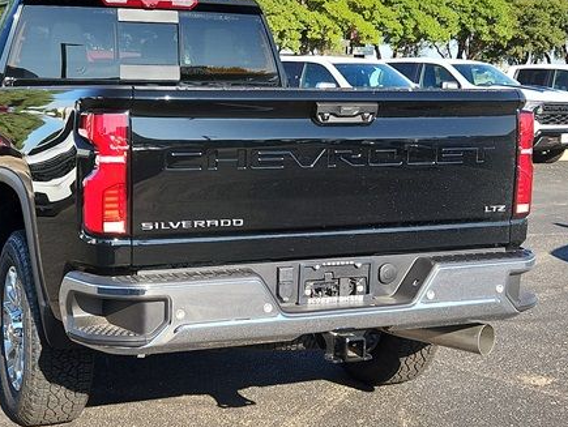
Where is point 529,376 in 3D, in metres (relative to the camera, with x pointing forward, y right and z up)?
(4.91, 1.36, -0.91)

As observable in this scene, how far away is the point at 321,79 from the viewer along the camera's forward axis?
49.1ft

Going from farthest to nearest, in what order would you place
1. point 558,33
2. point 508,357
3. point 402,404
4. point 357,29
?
point 558,33 > point 357,29 > point 508,357 > point 402,404

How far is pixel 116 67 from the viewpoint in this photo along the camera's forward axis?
16.4 feet

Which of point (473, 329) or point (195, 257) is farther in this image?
point (473, 329)

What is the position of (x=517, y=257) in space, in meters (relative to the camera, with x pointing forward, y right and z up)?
(3.81, 1.02, -0.19)

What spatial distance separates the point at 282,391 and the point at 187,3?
234 cm

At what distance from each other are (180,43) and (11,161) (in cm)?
169

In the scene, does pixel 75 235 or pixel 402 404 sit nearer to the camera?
pixel 75 235

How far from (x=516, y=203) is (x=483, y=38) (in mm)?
46549

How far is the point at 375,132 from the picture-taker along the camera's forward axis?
3.52 m

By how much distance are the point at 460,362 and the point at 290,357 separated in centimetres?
100

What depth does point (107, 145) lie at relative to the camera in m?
3.06

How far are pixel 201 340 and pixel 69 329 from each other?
50 cm

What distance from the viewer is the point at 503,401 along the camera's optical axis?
452cm

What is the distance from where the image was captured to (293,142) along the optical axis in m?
3.34

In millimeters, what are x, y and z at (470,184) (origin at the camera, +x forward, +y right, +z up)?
(3774, 808, 126)

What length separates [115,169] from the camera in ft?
10.1

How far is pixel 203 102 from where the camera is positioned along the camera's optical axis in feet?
10.4

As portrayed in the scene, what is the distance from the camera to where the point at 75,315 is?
318 centimetres

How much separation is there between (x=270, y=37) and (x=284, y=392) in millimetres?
2343

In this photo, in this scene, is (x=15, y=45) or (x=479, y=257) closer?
(x=479, y=257)

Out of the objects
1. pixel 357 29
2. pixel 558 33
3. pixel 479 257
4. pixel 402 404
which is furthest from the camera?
pixel 558 33
